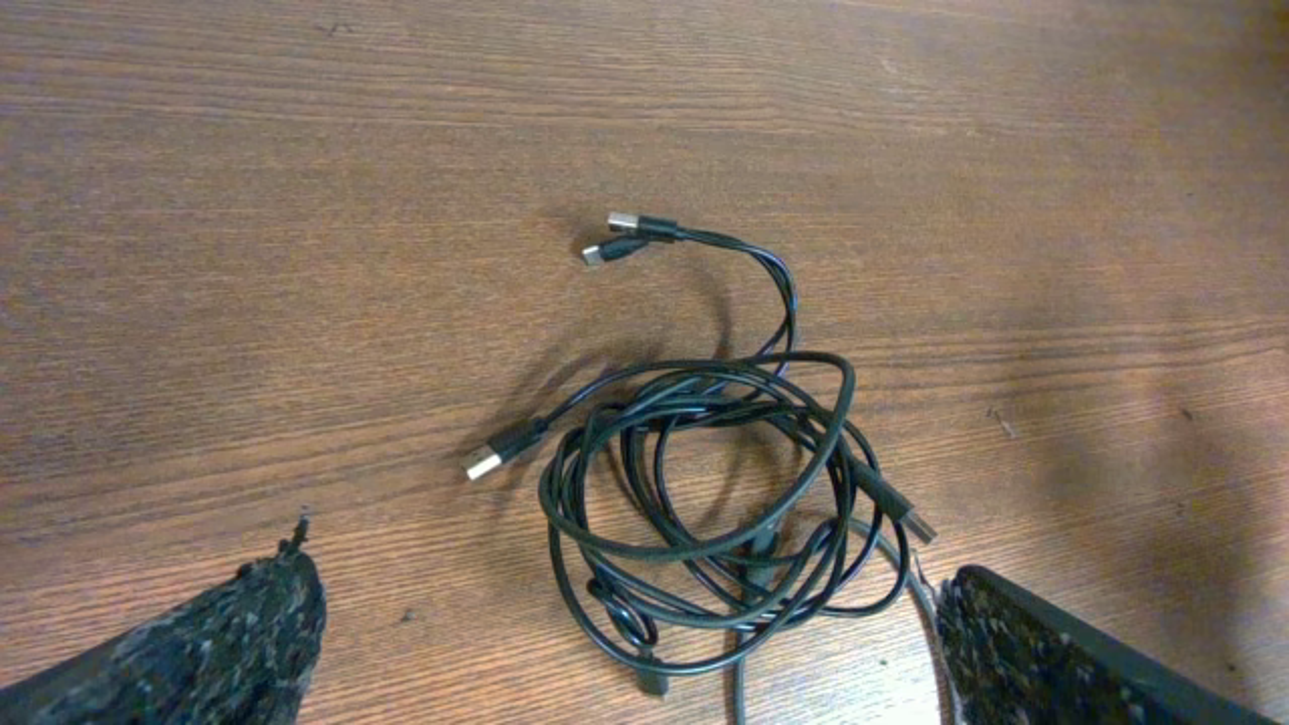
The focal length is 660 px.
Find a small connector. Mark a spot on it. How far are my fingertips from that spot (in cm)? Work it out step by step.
Where the fingertips would meet: pixel (639, 595), depth ≈ 9.5 cm
Small connector: pixel (516, 440), depth ≈ 24.5 cm
Ahead = object depth − fingertip depth = 24.5 − 9.5 = 15.0 cm
Right of the fingertips ≈ -4.7 cm
Down from the fingertips ≈ -0.5 cm
Total distance = √(ahead² + right² + down²) = √(15.0² + (-4.7)² + (-0.5)²) = 15.7 cm
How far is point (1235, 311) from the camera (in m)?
0.429
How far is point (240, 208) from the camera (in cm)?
25.7
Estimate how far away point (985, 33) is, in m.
0.467
